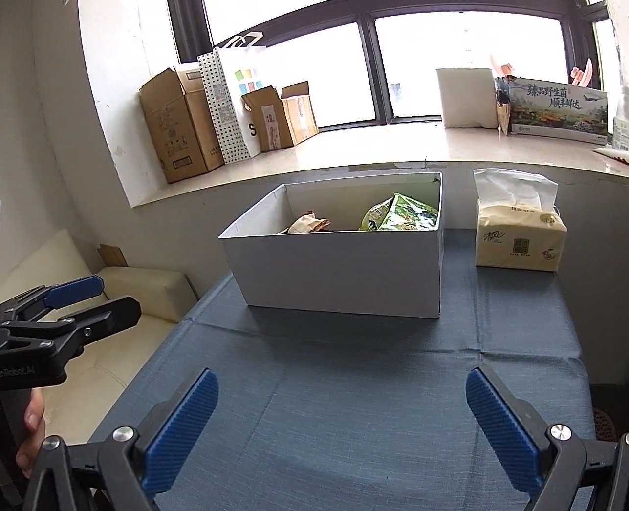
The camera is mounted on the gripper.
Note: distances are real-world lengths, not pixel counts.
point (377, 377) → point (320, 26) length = 43.3 inches
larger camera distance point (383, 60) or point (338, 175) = point (383, 60)
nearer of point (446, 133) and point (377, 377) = point (377, 377)
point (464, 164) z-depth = 17.6 inches
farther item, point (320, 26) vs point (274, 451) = point (320, 26)
